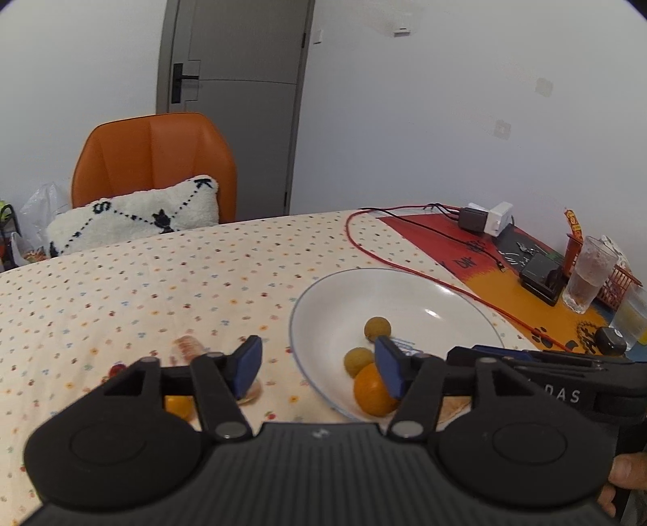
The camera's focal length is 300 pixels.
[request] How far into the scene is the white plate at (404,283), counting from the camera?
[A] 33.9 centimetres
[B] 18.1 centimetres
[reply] [A]
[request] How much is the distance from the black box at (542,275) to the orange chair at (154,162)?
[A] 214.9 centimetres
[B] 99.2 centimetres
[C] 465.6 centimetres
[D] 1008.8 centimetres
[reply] [B]
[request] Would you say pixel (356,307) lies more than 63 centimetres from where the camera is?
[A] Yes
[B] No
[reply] [B]
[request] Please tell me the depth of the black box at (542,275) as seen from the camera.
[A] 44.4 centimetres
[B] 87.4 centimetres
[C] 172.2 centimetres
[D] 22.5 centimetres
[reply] [A]
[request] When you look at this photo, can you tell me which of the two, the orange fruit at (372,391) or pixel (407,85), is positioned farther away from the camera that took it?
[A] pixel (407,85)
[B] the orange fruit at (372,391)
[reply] [A]
